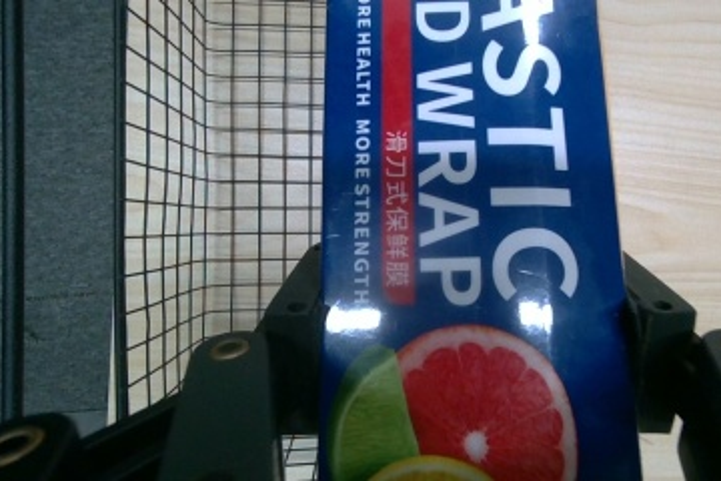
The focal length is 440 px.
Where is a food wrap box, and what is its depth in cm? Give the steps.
Location: (475, 383)
Edges: (323, 240), (617, 240)
Span in pixels = 617 - 323 = 294 px
Actual span ≈ 5.4 cm
Depth = focal length × actual span / span in pixels = 440 × 5.4 / 294 = 8.1 cm
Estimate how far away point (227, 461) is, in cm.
4.9
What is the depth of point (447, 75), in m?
0.084
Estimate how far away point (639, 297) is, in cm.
7.7
